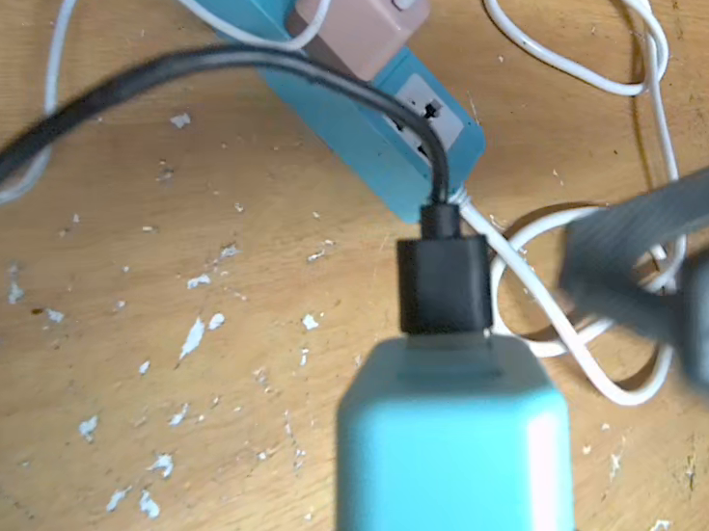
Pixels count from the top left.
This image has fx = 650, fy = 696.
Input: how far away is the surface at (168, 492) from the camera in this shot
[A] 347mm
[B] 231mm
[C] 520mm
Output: B
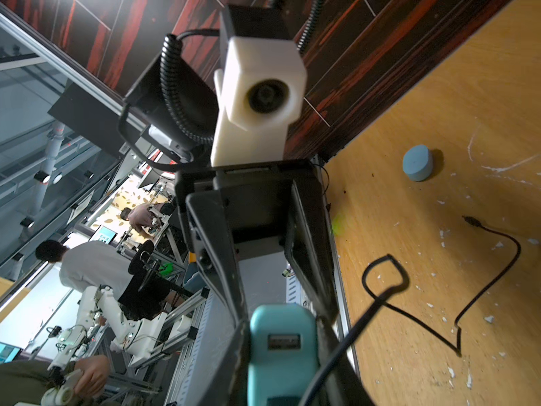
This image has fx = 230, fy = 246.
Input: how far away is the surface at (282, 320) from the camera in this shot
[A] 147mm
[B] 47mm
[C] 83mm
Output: C
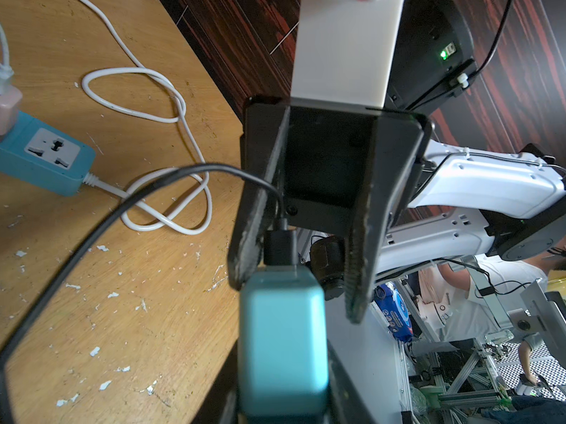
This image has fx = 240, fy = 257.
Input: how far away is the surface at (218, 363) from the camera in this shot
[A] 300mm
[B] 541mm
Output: A
